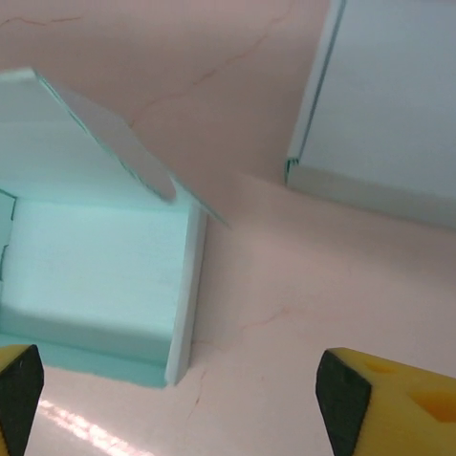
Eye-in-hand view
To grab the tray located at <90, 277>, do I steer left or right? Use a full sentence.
The tray located at <90, 277> is positioned to the gripper's left.
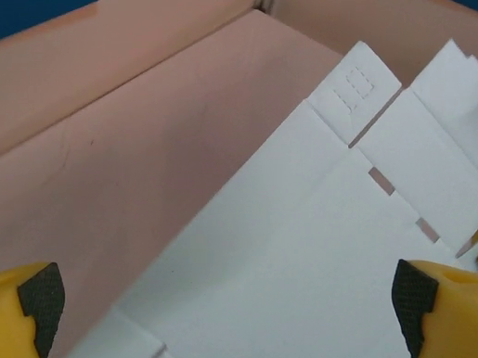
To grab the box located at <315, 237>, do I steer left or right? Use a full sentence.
The box located at <315, 237> is positioned to the gripper's right.
